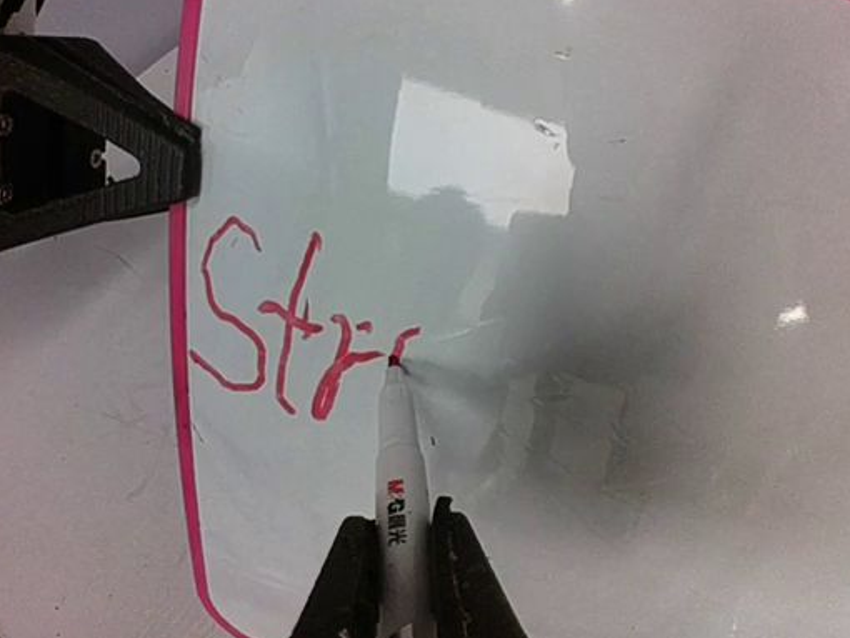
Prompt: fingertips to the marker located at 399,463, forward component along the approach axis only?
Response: 10 mm

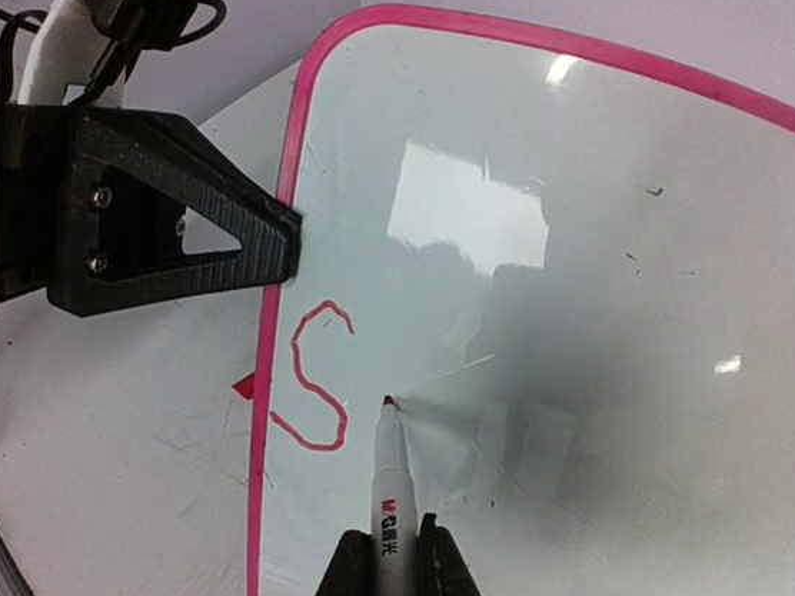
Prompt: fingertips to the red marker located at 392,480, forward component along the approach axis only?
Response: 14 mm

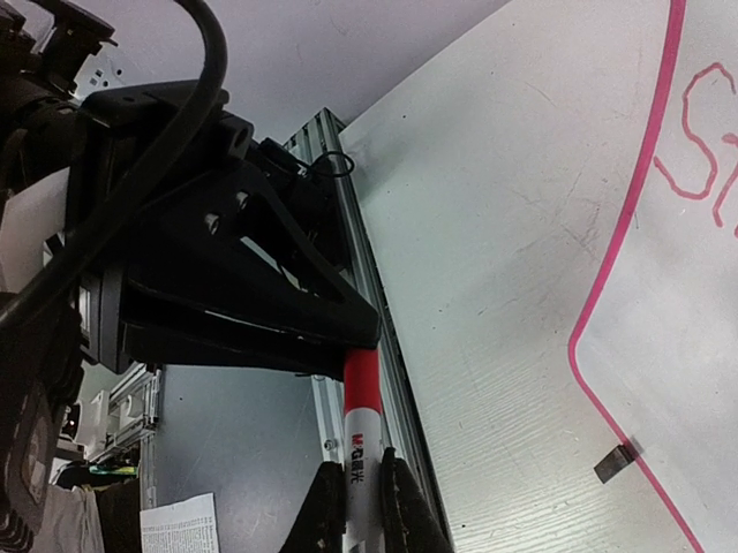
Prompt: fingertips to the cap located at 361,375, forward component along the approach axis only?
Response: 35 mm

